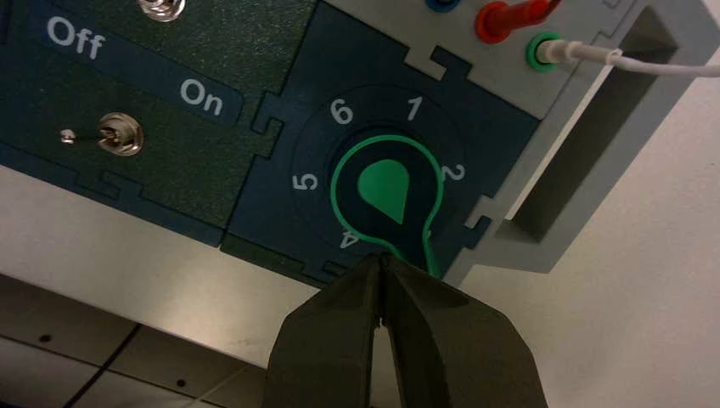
What's the depth to the knob at <386, 191>? Give it in metres. Answer: 0.133m
Can you tell how far the red plug at <501, 19> is from the camera? Give it in metres. Answer: 0.122m
Quick one: depth of the spot at <415, 256>? Give it in metres. Answer: 0.143m
The dark teal panel at <280, 178> — depth? Give it in metres. Answer: 0.151m
I'm trying to figure out if the spot at <390, 224> or the spot at <588, 209> is closer to the camera. Which? Answer: The spot at <390, 224>
which of the spot at <261, 325> and the spot at <530, 89> does the camera see from farther away Answer: The spot at <261, 325>
depth from camera for the spot at <683, 266>
Give it in metres. Answer: 0.284m
For this image, determine the depth of the spot at <546, 233>. Give it in metres. Answer: 0.167m
